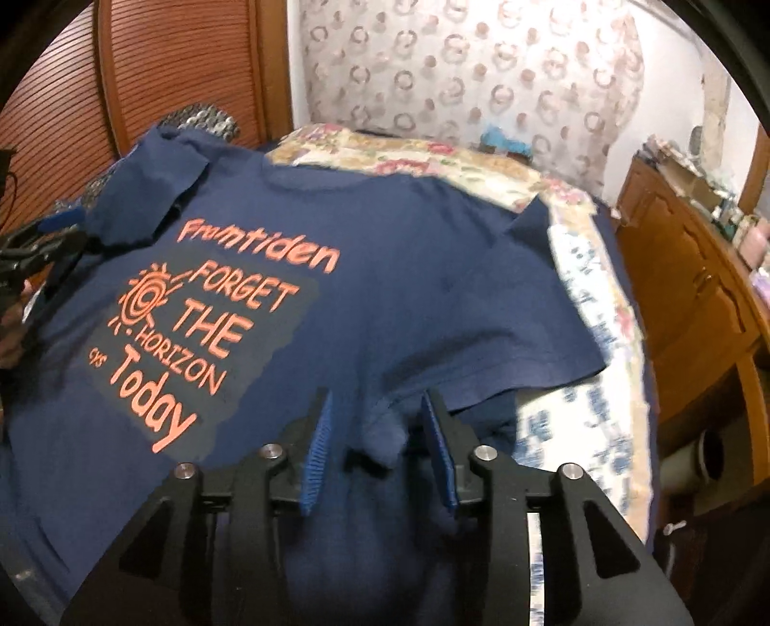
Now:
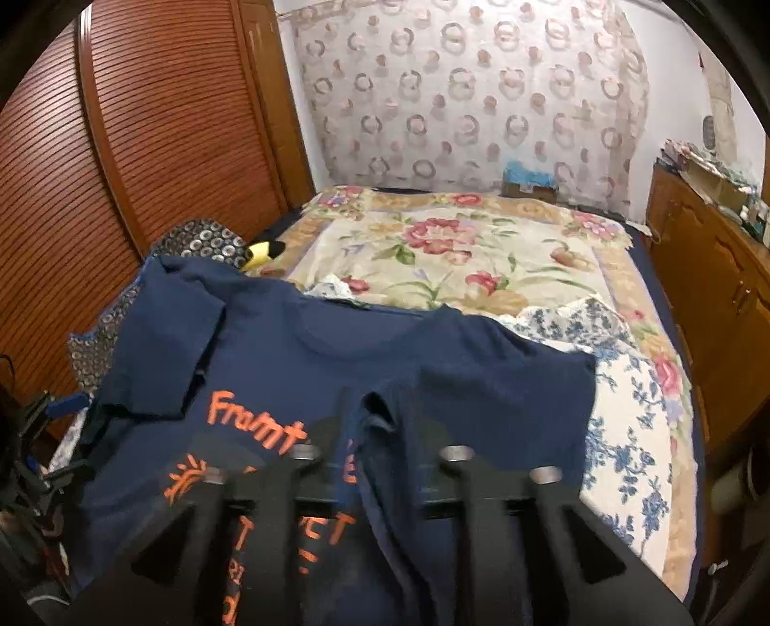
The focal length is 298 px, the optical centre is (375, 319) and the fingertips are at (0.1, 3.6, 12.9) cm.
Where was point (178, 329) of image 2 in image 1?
[165, 174]
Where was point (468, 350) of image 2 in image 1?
[430, 202]
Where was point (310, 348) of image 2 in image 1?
[283, 187]
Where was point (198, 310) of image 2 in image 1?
[186, 162]
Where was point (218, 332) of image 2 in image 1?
[199, 182]
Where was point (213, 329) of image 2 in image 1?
[196, 177]
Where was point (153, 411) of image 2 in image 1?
[126, 239]
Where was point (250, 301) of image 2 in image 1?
[232, 164]
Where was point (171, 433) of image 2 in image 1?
[138, 257]
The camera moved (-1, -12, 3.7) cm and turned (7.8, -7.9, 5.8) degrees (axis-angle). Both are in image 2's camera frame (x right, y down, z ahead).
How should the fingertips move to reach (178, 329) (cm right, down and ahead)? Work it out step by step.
Match in image 1: (165, 174)
Lens distortion: too large to triangulate
Depth ≈ 27.3 cm
Right of the camera ≈ -21.6 cm
Down from the camera ≈ 1.1 cm
From the fingertips = (right, down, depth) - fingertips = (-21.6, 1.1, 27.3) - (0.1, 3.6, 12.9) = (-21.7, -2.5, 14.4) cm
Would the fingertips close on that exact spot? no
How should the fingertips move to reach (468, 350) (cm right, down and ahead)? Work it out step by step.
Match in image 1: (430, 202)
Lens distortion: too large to triangulate
Depth ≈ 24.3 cm
Right of the camera ≈ 7.8 cm
Down from the camera ≈ 2.7 cm
From the fingertips = (right, down, depth) - fingertips = (7.8, 2.7, 24.3) - (0.1, 3.6, 12.9) = (7.7, -0.9, 11.4) cm
Would the fingertips close on that exact spot? no
